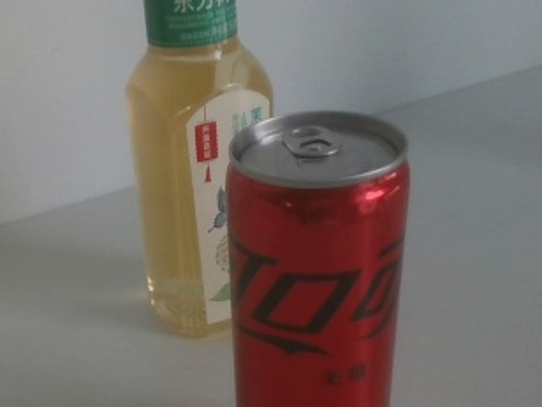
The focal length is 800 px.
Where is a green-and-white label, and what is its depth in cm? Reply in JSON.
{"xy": [192, 16], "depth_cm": 34.3}
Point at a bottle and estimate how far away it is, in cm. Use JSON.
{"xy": [199, 87], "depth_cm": 35.3}
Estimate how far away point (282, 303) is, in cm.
24.6
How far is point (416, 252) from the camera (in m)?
0.48
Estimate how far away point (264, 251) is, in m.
0.24
